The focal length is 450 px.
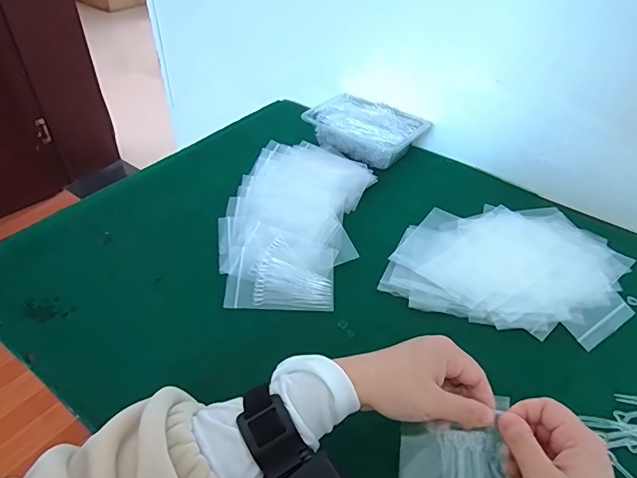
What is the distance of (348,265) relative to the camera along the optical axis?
541 millimetres

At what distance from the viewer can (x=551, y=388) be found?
1.451ft

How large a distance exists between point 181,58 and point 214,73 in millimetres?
89

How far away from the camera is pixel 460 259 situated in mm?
548

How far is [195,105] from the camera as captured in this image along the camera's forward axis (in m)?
1.194

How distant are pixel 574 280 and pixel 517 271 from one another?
60 millimetres

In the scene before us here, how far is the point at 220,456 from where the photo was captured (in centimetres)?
30.7

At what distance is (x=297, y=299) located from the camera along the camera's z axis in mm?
506

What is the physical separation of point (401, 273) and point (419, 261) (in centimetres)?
3.1

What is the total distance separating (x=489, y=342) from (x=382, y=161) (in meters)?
0.321

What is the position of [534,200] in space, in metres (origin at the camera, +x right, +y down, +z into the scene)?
(0.321, -0.058, 0.672)

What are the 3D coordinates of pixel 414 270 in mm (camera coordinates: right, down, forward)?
(114, 38, 541)

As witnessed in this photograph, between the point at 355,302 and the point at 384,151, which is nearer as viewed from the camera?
the point at 355,302

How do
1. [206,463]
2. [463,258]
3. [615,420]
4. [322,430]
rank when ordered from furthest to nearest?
[463,258], [615,420], [322,430], [206,463]

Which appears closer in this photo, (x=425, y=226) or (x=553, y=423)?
(x=553, y=423)

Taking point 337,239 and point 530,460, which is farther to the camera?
point 337,239

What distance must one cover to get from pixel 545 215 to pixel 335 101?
37.1 centimetres

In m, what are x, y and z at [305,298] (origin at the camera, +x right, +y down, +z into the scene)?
(-0.014, 0.067, 0.507)

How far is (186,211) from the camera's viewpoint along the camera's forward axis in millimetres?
694

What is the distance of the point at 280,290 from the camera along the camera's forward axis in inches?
20.20

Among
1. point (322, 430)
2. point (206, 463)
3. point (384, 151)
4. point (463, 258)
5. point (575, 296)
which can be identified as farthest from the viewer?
point (384, 151)

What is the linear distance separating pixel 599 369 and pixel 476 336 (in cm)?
11.9

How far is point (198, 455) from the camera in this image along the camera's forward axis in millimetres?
303
